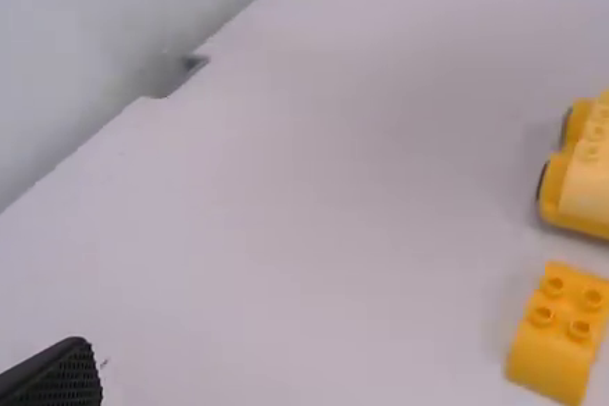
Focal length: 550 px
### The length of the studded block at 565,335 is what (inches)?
close to 2.2 inches

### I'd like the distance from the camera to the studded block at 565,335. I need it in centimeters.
Maybe 22.4 centimeters.

